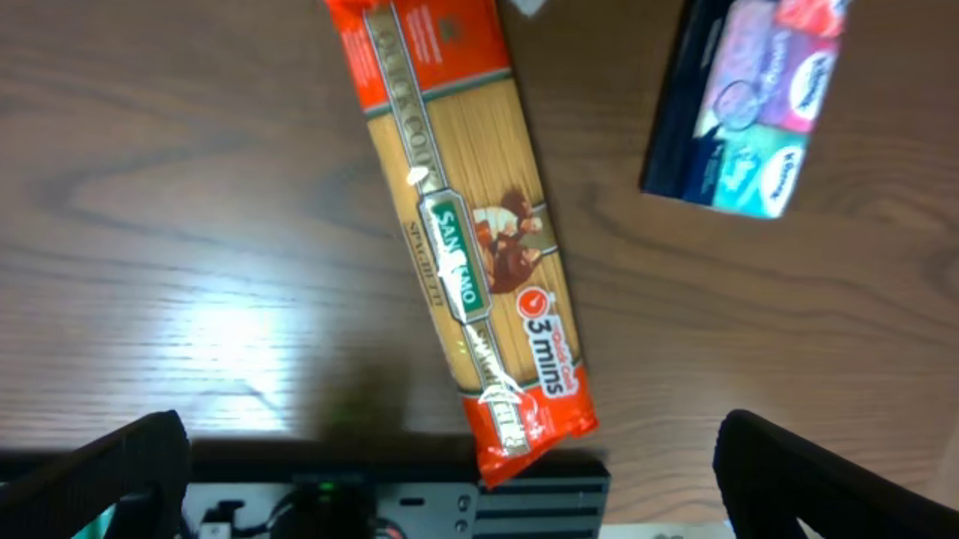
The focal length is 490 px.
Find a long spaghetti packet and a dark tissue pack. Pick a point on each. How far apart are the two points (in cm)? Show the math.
Long spaghetti packet: pixel (427, 57), depth ≈ 24.9 cm
Dark tissue pack: pixel (757, 45), depth ≈ 26.1 cm
Gap across the image ≈ 17.7 cm
Depth gap = 26.1 - 24.9 = 1.2 cm
Straight-line distance = sqrt(gap across the image^2 + depth gap^2) = sqrt(17.7^2 + 1.2^2) = 17.7 cm
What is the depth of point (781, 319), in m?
0.37
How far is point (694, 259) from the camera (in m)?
0.34
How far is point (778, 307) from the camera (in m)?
0.37
